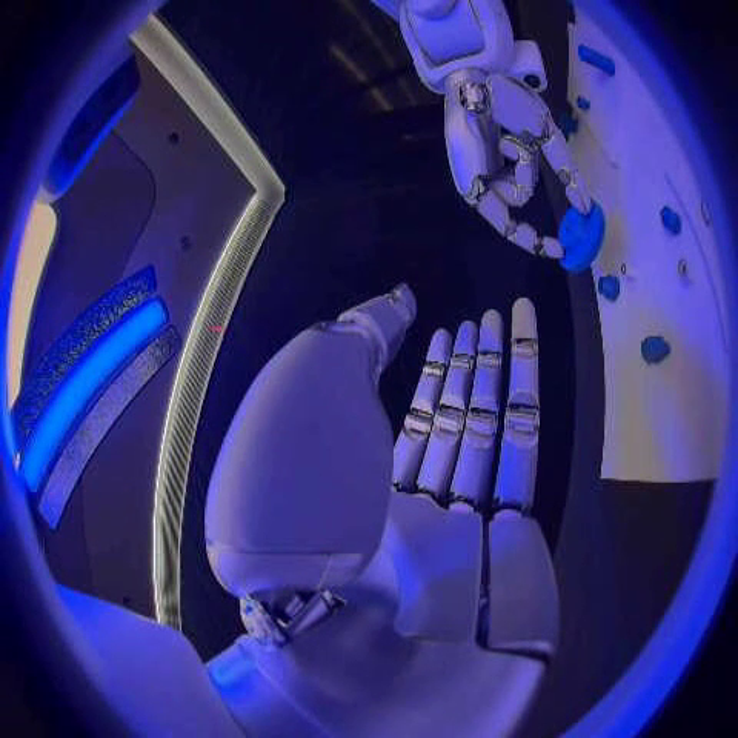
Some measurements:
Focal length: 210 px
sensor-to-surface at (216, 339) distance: 1.084 metres
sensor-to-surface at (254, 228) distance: 1.251 metres
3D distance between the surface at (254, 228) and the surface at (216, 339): 0.706 metres
